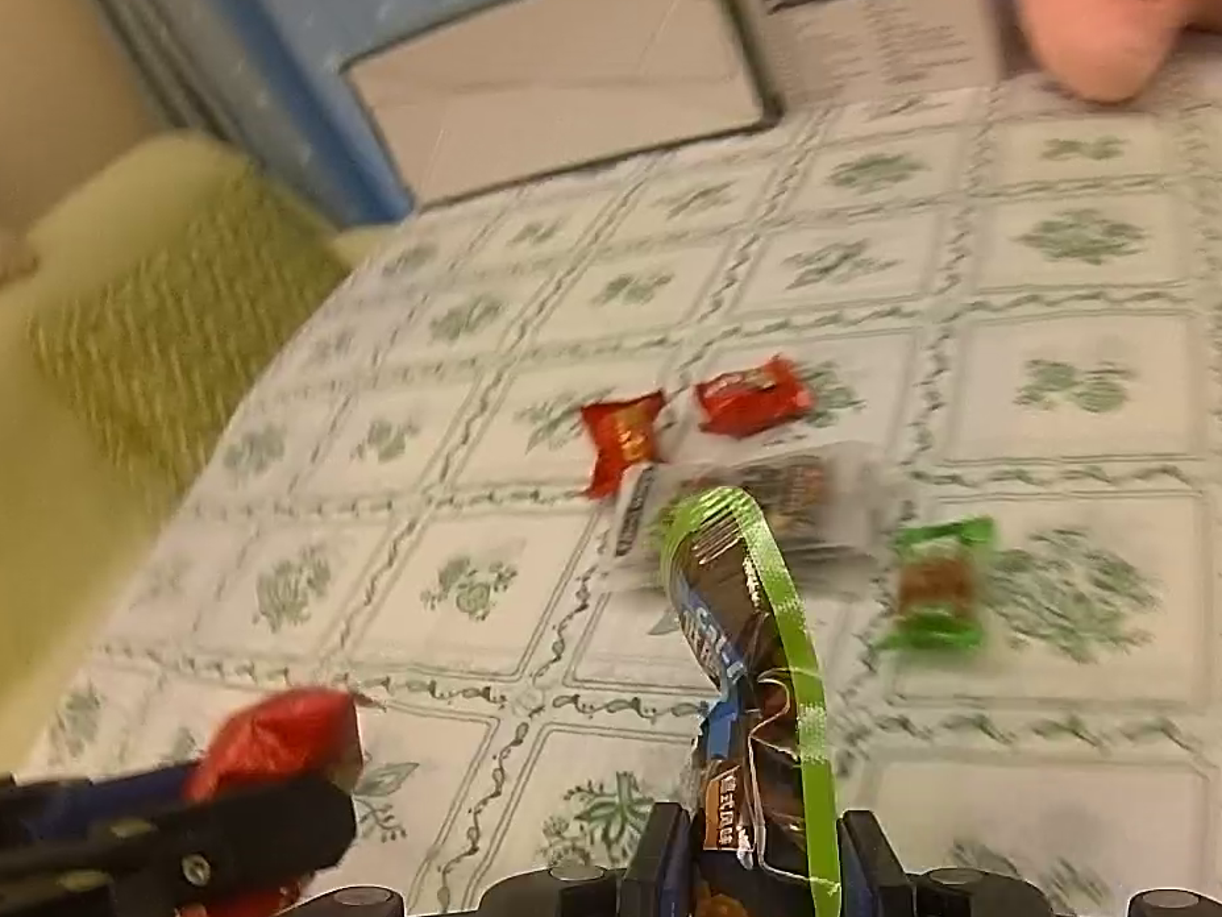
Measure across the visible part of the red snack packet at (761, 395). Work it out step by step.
Real size ~ 3.6 cm
Edges: (704, 415), (802, 382)
Size in pixels = sqrt((802 - 704)**2 + (415 - 382)**2) = 103 px
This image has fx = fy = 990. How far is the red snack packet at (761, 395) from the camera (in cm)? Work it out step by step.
Distance = focal length * real size / size in pixels = 990 * 3.6 / 103 = 34.6 cm
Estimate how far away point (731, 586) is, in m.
0.153
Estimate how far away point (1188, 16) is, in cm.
43.3
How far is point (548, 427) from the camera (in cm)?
38.8
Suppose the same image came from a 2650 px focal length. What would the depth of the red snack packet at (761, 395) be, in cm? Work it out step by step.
Distance = focal length * real size / size in pixels = 2650 * 3.6 / 103 = 92.6 cm
